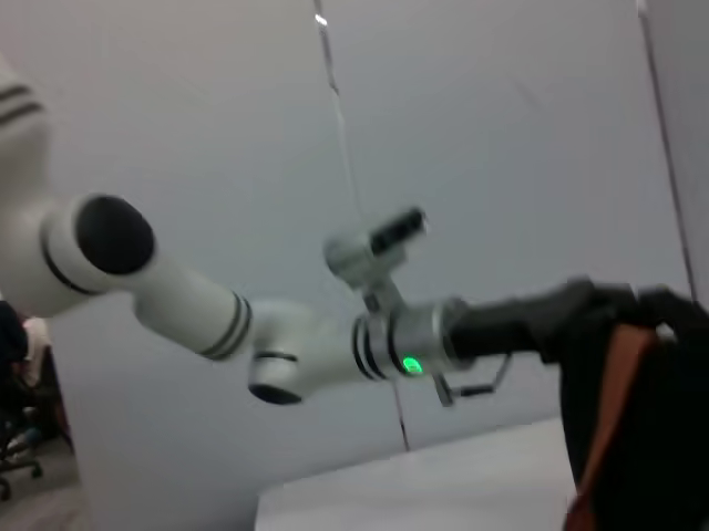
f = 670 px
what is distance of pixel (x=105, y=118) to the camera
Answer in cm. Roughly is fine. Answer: about 80 cm
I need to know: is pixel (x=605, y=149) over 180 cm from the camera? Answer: no
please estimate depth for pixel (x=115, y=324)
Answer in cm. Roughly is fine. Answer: about 82 cm
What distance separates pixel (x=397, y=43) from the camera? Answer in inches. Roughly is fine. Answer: about 33 in
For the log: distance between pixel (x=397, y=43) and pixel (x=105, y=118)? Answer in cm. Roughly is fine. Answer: about 36 cm
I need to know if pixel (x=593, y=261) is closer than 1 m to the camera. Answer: yes
